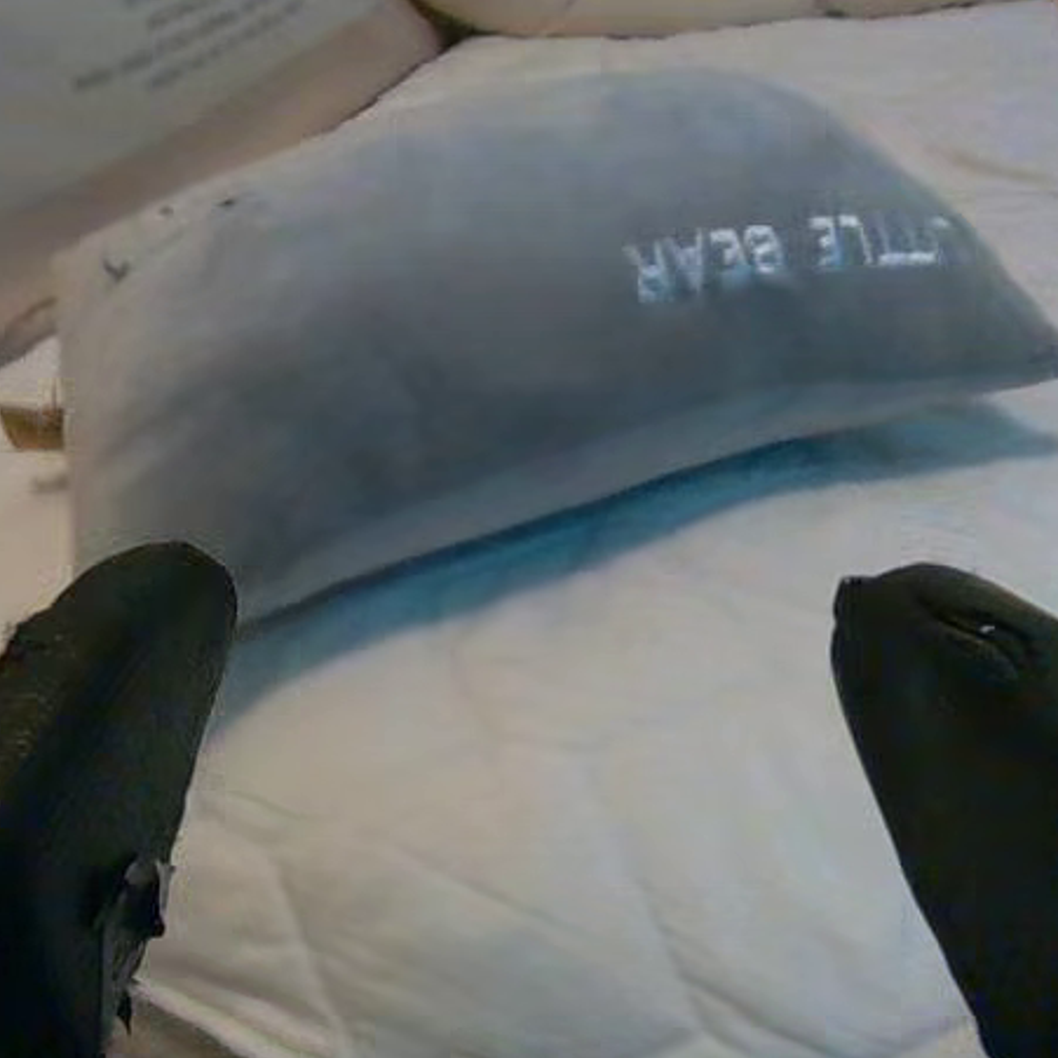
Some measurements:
In the real world, how wide is the pillow at (437, 329) (millimeters)? No need to be exact.
177 mm
Longest side of the pillow at (437, 329) — how long (millimeters)? No need to be exact.
355 mm
